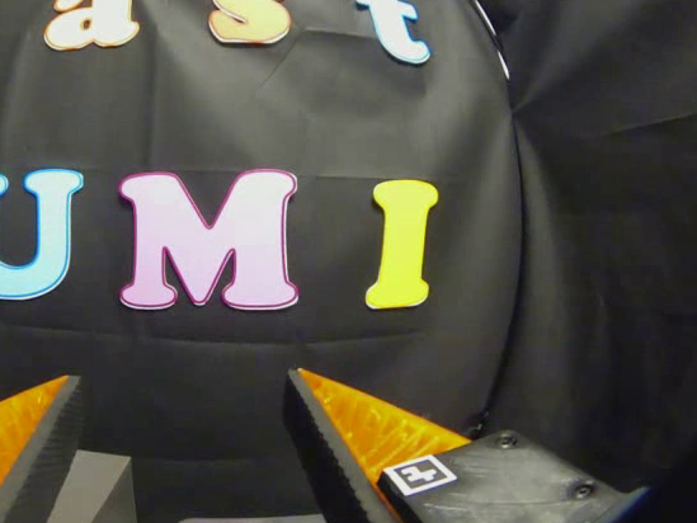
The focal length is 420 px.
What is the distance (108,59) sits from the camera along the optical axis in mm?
662

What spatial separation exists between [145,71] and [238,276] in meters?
0.525

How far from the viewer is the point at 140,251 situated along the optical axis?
28.09 inches

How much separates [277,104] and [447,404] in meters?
0.905

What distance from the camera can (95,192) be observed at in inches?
26.49

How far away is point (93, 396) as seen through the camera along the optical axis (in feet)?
2.255

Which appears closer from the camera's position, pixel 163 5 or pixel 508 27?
pixel 163 5

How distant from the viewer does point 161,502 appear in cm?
75.6

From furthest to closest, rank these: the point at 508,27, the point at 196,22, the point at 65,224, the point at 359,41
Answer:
the point at 508,27
the point at 359,41
the point at 196,22
the point at 65,224

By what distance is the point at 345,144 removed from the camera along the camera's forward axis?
859mm

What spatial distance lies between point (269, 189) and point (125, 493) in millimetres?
652

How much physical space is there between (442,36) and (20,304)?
1.274 meters

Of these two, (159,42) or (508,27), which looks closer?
(159,42)

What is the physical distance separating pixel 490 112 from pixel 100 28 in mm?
1001

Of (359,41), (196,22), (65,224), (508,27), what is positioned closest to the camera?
(65,224)

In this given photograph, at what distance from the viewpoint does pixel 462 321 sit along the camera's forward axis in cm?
99.0

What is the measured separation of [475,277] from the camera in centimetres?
99.6

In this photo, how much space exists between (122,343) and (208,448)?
13.07 inches

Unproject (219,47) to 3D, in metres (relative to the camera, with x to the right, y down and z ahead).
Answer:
(-0.243, -0.526, 0.751)

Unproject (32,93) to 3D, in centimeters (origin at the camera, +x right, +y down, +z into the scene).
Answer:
(-62.0, -39.8, 59.9)

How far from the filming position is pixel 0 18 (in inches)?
21.26

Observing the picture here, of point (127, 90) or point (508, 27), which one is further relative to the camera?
point (508, 27)

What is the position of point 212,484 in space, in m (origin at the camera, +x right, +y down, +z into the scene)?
(-0.244, 0.595, 0.795)
